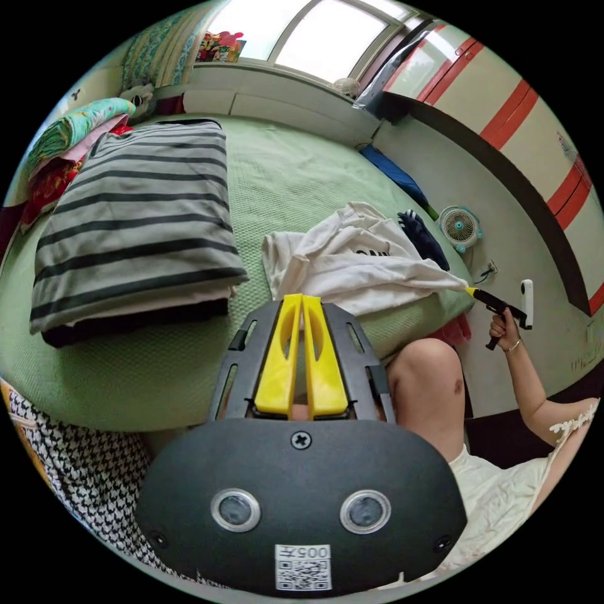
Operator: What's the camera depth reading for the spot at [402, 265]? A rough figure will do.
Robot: 0.35m
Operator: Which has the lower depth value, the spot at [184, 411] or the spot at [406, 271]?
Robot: The spot at [184, 411]
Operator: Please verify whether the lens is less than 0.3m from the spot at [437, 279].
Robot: No
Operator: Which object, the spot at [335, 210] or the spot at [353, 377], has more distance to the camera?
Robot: The spot at [335, 210]
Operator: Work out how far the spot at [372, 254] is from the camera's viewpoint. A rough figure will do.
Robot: 0.39m
